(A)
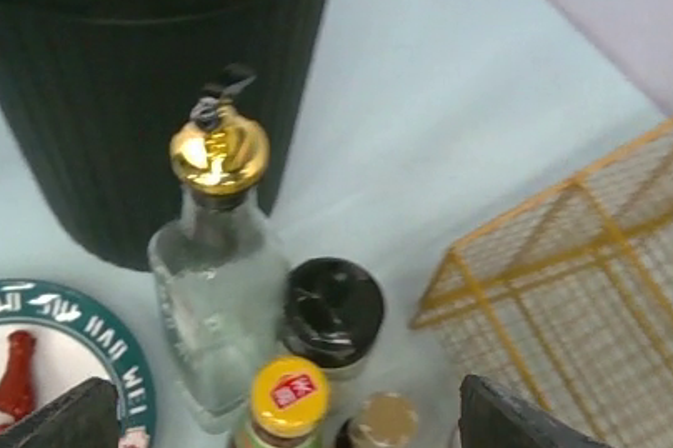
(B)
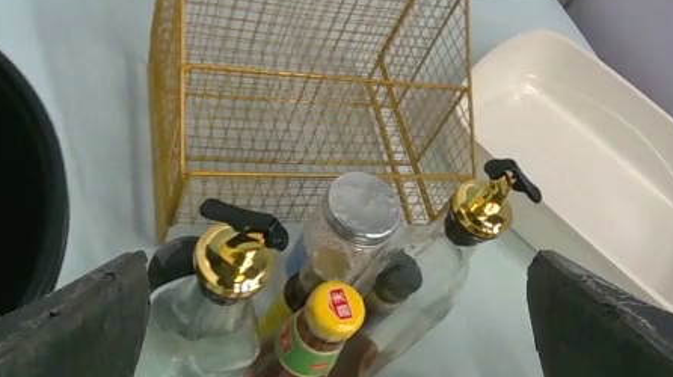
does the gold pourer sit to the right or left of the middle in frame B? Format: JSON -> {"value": "right"}
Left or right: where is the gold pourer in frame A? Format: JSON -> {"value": "left"}
